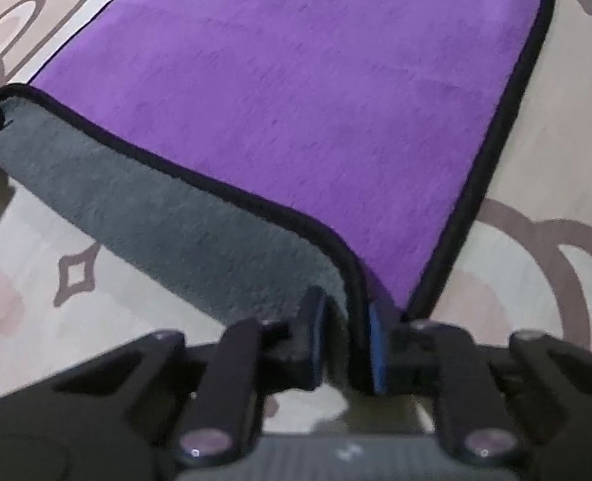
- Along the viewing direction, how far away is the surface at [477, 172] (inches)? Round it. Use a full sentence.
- The surface at [477, 172] sits 8 in from the camera.
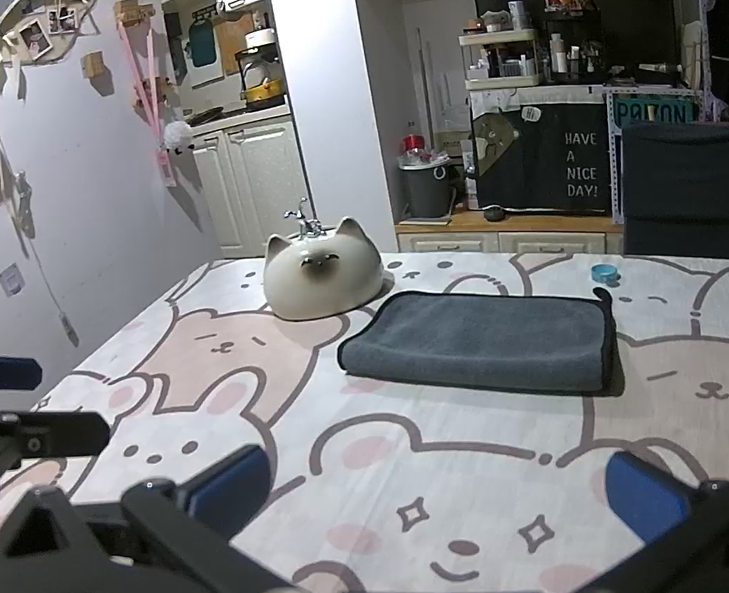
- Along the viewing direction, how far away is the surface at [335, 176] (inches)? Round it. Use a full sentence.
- The surface at [335, 176] sits 101 in from the camera.
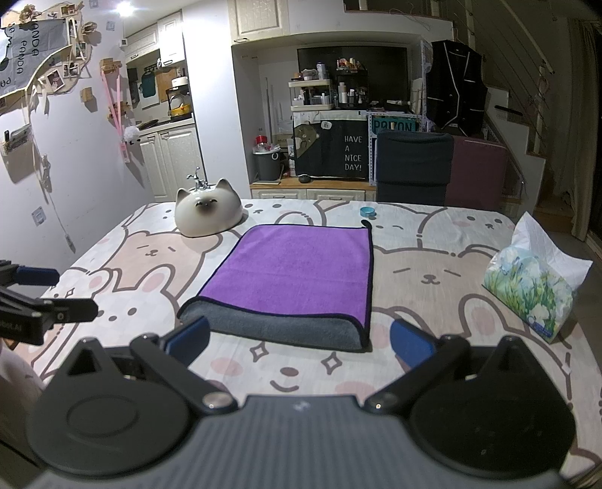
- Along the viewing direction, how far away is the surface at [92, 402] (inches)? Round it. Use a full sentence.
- The surface at [92, 402] sits 2 in from the camera.
